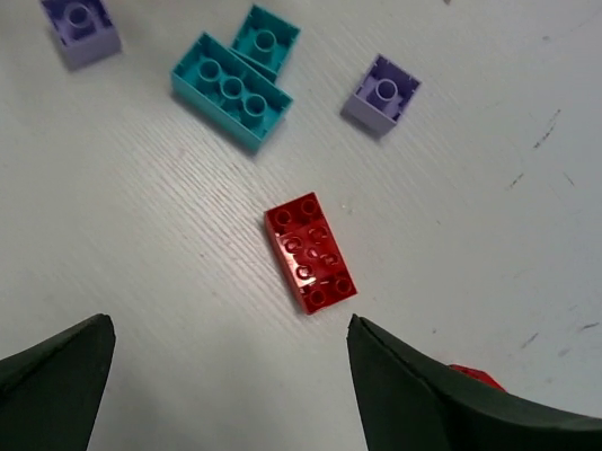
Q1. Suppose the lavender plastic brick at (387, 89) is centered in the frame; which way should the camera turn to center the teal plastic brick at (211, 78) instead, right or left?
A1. left

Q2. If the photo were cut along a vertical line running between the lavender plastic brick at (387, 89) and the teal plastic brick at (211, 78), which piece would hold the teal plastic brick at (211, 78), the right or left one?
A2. left

